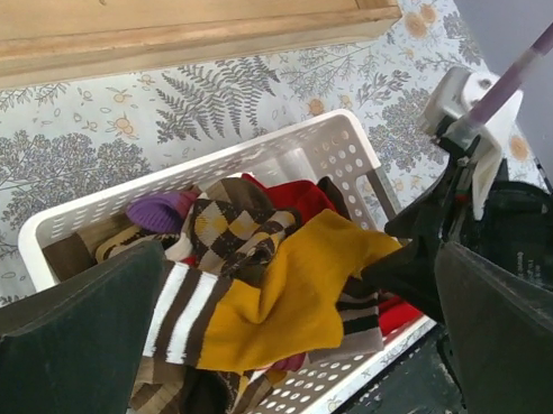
Along the approach axis only, how far from the fingertips to the basket near 319,148? Answer in centimetres. -> 27
Left or right: which way must the jaws travel to line up with the basket near 319,148? -> right
